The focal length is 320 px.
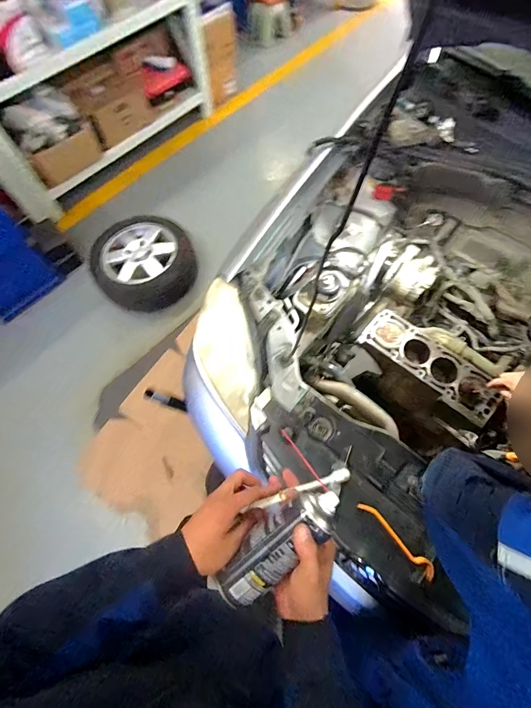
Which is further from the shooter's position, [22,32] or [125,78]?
[125,78]

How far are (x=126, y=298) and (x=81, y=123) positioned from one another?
49.09 inches

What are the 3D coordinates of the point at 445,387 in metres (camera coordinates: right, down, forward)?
(0.528, 0.097, 0.938)

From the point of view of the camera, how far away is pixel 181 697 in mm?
364

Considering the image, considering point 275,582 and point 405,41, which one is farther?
point 405,41

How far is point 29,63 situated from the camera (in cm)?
172.5

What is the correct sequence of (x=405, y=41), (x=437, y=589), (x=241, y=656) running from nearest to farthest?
(x=241, y=656), (x=437, y=589), (x=405, y=41)

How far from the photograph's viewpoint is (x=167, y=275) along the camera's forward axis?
1.766m

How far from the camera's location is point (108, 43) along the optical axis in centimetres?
199.7

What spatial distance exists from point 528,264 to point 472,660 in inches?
40.82

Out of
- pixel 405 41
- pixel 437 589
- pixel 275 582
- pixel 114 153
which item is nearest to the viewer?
pixel 275 582

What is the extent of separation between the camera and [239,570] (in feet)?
1.325

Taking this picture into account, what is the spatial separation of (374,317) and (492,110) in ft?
1.971

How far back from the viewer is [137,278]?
1.746 metres

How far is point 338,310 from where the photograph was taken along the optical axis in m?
1.077

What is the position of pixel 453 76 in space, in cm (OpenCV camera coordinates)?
(50.9, -75.2, 86.8)

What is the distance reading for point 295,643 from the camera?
15.91 inches

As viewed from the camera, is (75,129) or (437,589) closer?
(437,589)

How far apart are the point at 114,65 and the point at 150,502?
2.669 meters

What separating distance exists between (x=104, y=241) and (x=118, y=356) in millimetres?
644

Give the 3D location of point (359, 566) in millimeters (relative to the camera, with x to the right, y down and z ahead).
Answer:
(204, 463, 696)

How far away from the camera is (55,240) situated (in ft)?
6.660

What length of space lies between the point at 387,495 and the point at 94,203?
2.443 metres
